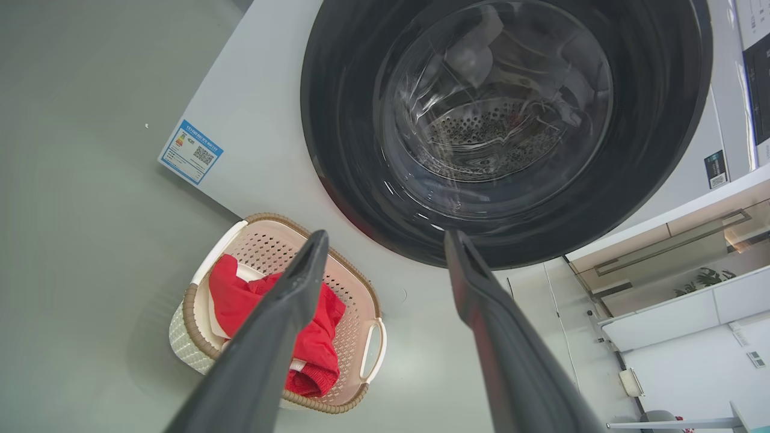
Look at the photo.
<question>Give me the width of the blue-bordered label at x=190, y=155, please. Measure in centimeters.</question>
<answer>7.1 cm</answer>
